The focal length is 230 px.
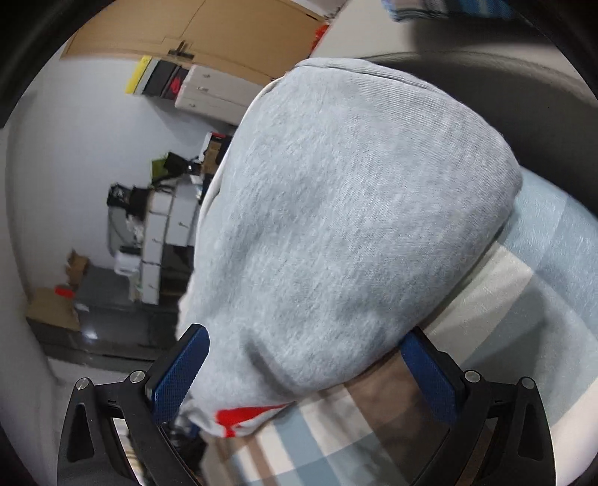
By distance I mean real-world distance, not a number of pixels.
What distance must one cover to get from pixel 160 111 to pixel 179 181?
0.558 m

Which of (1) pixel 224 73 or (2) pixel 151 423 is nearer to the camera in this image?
(2) pixel 151 423

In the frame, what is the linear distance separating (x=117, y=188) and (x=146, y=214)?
278 millimetres

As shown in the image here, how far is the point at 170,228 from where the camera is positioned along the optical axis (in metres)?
1.280

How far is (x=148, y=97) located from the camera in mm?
986

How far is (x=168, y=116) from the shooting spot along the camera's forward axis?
1.155 metres

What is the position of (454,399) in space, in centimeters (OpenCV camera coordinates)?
(5.0, 4.8, 5.5)

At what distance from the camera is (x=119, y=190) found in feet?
3.339

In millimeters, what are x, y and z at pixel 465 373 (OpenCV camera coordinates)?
(60, 43, 63)

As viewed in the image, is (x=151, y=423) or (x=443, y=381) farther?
(x=443, y=381)

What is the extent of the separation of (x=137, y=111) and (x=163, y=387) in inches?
70.79

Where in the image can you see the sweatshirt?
(355, 209)

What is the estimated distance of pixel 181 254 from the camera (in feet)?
5.708

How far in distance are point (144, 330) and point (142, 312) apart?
233mm

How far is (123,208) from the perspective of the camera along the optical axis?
3.614 feet

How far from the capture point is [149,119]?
3.589ft

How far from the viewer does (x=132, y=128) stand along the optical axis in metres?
1.061
